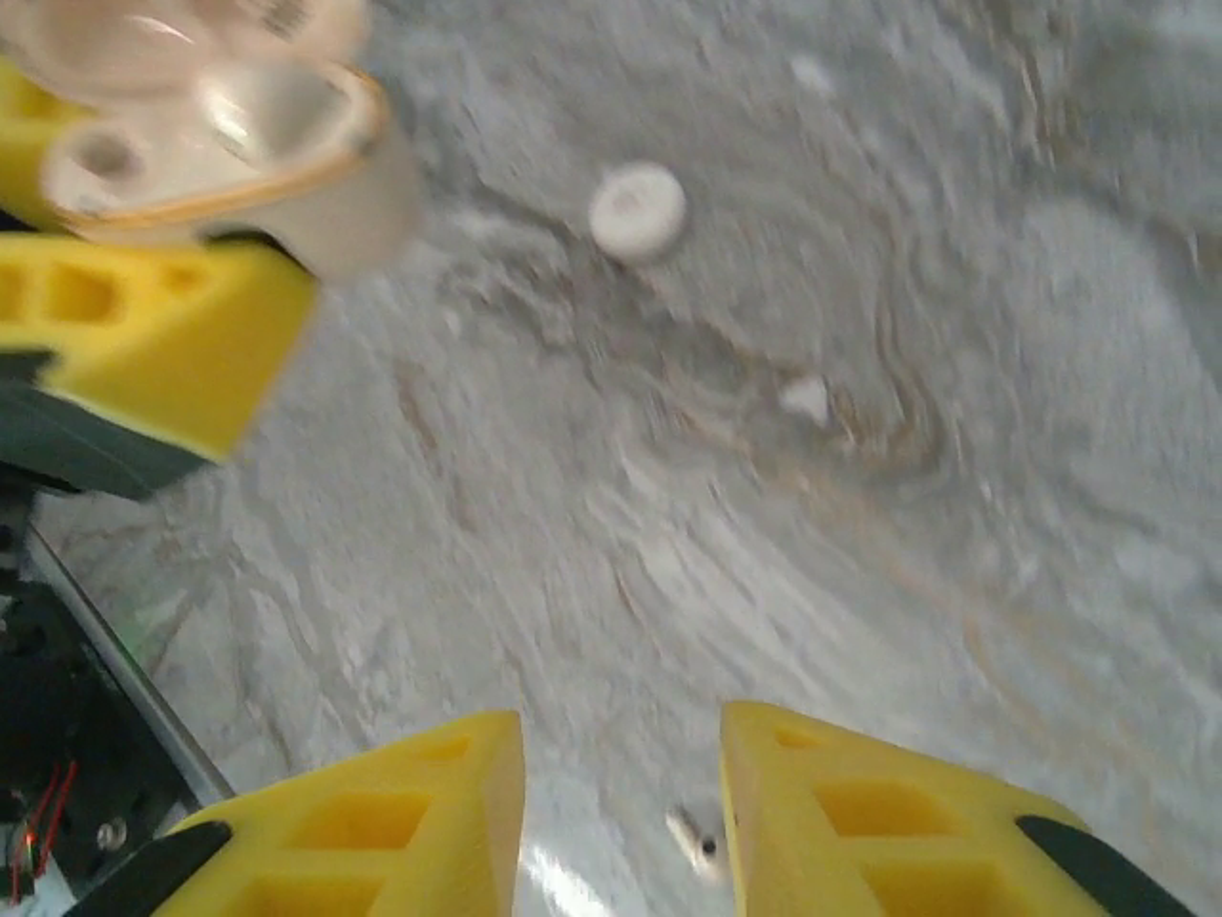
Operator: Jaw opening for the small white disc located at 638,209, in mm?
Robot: 49 mm.
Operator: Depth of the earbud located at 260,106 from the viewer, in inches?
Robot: 4.0 in.
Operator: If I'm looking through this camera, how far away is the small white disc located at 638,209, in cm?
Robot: 36.0 cm.
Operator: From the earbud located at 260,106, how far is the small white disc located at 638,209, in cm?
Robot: 27.6 cm.
